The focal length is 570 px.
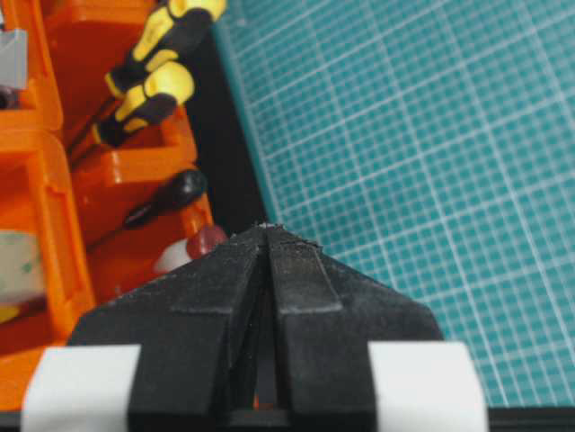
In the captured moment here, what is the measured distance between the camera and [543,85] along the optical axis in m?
0.380

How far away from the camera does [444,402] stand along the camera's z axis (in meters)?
0.062

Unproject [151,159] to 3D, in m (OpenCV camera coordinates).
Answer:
(-0.072, -0.030, 0.328)

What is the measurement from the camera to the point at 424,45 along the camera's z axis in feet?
1.390

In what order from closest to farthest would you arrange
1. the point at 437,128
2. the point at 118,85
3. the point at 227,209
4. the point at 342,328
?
the point at 342,328 → the point at 118,85 → the point at 437,128 → the point at 227,209

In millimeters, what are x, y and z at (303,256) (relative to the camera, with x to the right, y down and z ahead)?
(5, 9, 119)

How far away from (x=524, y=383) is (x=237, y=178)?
279 mm

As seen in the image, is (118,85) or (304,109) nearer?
(118,85)

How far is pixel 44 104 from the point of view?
10.39 inches

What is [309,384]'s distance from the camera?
0.212ft

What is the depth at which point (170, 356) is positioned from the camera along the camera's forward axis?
0.068 meters

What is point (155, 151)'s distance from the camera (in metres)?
0.332

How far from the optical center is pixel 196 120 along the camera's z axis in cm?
53.5

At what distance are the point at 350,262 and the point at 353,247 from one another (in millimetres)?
11

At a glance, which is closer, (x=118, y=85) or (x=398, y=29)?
(x=118, y=85)

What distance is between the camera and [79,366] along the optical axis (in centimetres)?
6.7

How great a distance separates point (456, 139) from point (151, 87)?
0.722 ft

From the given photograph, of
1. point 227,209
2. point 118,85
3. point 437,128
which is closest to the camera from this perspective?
point 118,85

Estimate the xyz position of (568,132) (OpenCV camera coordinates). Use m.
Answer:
(0.190, -0.052, 0.371)

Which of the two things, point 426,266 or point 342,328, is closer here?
point 342,328

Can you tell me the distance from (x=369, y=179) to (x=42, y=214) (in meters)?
0.267

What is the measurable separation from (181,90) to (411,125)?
7.53 inches

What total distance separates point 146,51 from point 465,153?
0.229 metres
